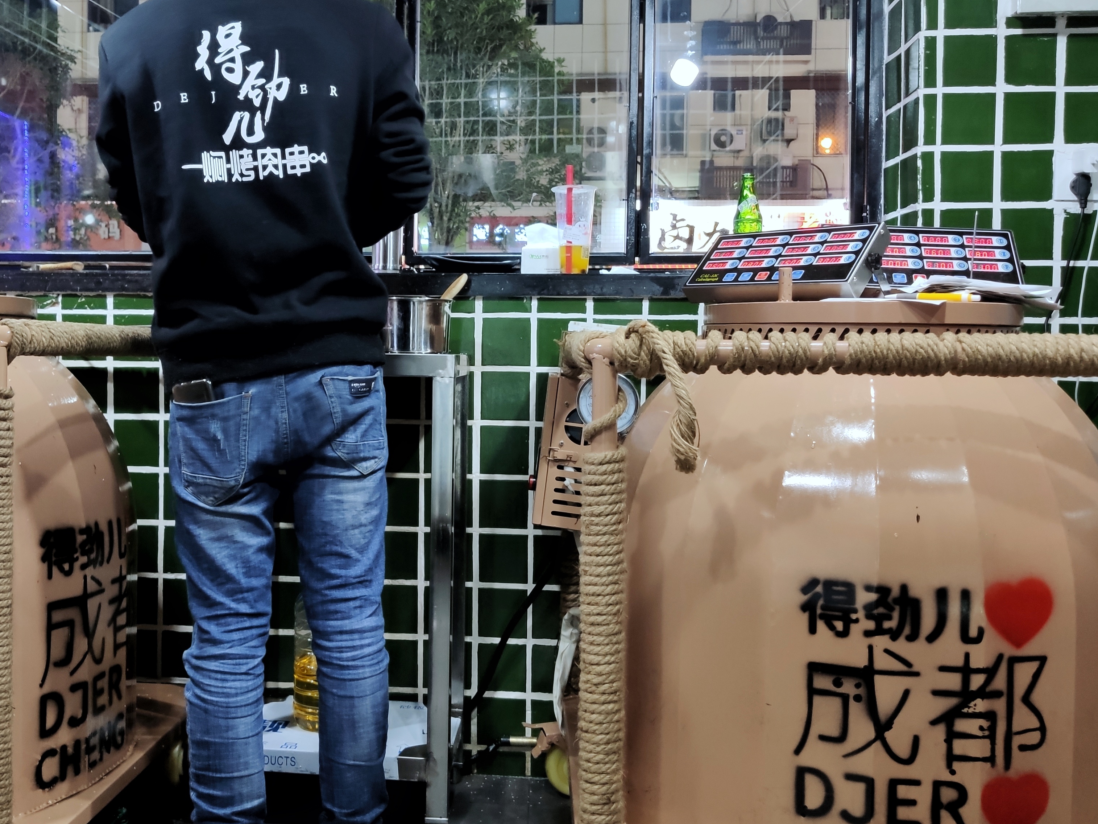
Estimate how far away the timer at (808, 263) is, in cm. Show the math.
Endpoints: (693, 271), (880, 256)
Physical size ≈ 26.4 cm
Apparent size = √((880 − 693)² + (271 − 256)²) = 188 px
Focal length ≈ 1090 px
Depth = focal length × physical size / apparent size = 1090 × 26.4 / 188 = 153.1 cm
